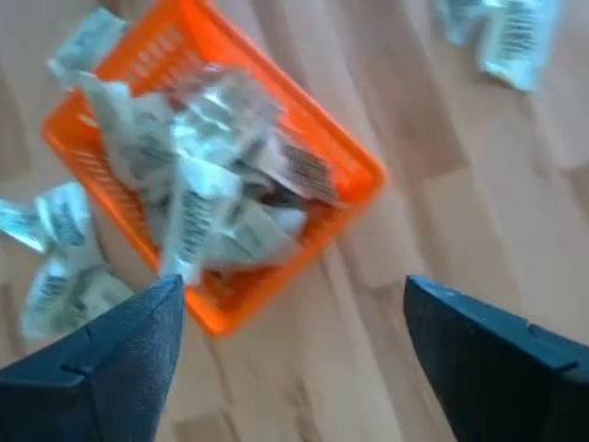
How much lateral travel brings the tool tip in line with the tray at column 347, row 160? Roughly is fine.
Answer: Approximately 0.03 meters right.
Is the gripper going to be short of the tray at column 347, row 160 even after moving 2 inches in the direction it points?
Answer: yes
